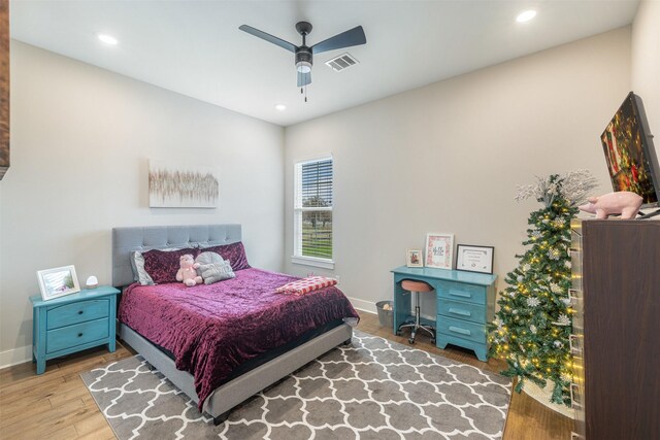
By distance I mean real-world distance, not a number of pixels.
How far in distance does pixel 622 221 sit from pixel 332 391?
2084 millimetres

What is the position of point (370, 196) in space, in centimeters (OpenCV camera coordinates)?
(56, -32, 403)

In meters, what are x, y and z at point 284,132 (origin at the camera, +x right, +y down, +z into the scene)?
(-0.79, -1.51, 5.07)

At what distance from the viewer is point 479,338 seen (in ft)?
9.02

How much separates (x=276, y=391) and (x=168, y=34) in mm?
3080

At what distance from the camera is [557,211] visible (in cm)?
215

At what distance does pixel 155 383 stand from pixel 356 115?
376 centimetres

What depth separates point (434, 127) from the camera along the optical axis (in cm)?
346

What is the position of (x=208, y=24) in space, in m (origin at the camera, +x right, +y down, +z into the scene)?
(-0.98, -1.59, 2.39)

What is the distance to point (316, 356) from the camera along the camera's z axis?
8.69 ft

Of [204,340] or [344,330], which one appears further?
[344,330]

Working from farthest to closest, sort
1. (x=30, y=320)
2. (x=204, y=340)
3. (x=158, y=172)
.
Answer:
(x=158, y=172) > (x=30, y=320) > (x=204, y=340)

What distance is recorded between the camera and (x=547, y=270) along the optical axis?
84.1 inches

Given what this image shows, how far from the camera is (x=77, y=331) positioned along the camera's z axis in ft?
8.68

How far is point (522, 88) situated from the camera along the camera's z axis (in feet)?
9.48

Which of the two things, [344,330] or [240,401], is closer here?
[240,401]

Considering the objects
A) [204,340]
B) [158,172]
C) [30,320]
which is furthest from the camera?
[158,172]

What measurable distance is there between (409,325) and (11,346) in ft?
12.6

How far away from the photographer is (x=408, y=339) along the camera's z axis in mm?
3199

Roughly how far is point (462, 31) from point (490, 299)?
2.42m

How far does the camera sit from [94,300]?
9.00 ft

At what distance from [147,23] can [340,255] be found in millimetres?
3318
